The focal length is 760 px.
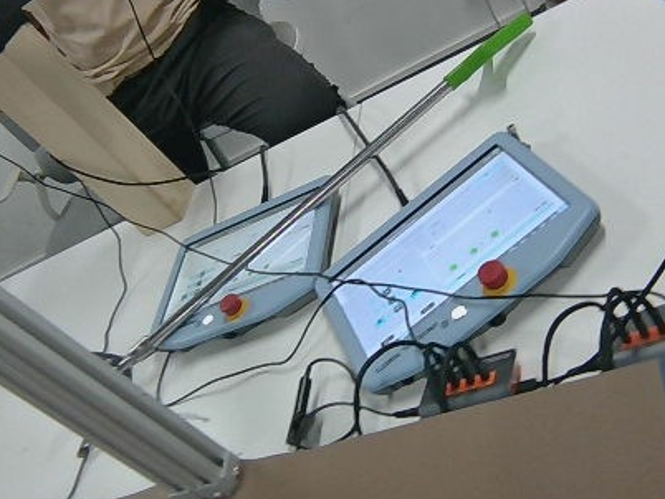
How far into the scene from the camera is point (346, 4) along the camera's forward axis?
241.3 centimetres

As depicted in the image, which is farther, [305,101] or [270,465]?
[305,101]

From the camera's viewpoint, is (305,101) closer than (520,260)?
No

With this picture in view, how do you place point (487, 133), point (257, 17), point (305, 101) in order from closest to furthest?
point (487, 133), point (305, 101), point (257, 17)

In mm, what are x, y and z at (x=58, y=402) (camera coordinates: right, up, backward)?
(-207, -116, -591)

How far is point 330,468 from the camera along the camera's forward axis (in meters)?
0.626

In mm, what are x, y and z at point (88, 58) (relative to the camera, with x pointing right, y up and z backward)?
(-496, 389, -1553)

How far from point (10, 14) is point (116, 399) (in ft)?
2.355

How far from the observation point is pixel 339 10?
2.436 meters

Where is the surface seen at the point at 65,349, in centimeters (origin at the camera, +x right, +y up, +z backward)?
(-19.5, -7.3, -56.9)

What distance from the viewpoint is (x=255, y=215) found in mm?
1129

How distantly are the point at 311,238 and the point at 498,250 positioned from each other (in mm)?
294

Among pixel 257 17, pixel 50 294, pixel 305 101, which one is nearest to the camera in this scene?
pixel 305 101

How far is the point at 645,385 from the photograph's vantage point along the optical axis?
1.659 ft

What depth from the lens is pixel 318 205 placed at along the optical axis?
102.4cm

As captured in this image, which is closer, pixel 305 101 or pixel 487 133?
pixel 487 133

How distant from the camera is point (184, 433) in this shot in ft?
2.085

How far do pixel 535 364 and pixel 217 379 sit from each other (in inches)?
17.30

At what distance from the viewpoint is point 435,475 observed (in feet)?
1.846

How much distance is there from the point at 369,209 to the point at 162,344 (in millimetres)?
336

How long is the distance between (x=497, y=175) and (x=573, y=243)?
15.4cm

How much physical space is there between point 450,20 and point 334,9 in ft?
1.225

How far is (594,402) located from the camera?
0.521 m
